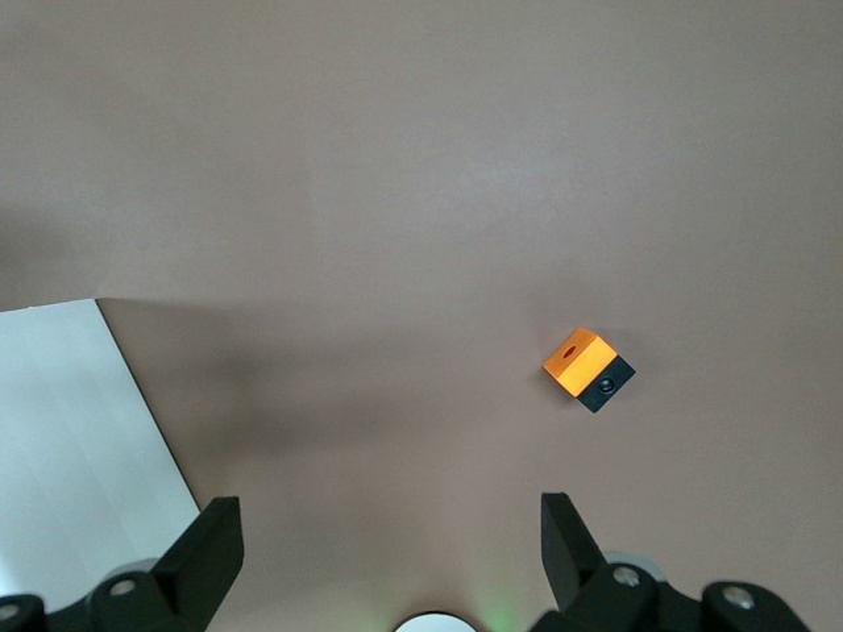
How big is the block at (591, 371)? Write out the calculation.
Physical size ≈ 8.7 cm
Edge pixels: (563, 343), (614, 394)
Size in the image = √((614 - 563)² + (394 - 343)²) = 72 px
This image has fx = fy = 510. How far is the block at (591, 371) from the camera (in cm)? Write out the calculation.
Distance = focal length · physical size / size in the image = 510 · 8.7 / 72 = 61.6 cm
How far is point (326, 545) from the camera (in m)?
0.711
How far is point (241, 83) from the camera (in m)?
0.621
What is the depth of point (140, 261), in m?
0.656
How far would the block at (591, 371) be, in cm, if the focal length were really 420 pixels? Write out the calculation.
Distance = focal length · physical size / size in the image = 420 · 8.7 / 72 = 50.7 cm
